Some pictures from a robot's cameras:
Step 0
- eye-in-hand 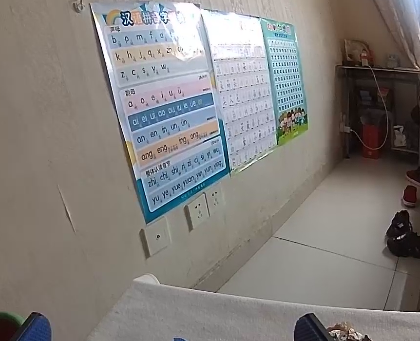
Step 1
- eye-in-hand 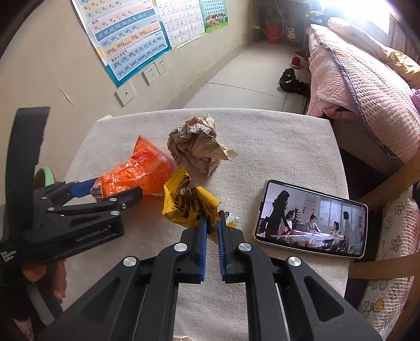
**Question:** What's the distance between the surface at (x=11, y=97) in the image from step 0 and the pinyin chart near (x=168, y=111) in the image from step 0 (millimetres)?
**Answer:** 416 mm

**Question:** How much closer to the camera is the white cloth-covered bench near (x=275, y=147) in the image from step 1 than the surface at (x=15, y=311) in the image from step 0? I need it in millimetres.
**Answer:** 265 mm

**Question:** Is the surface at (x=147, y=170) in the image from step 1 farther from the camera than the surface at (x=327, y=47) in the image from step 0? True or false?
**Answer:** false

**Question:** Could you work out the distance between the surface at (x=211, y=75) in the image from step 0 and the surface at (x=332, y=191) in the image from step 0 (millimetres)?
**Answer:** 1144 mm

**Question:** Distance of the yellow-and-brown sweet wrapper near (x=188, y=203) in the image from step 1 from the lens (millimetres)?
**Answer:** 121 mm

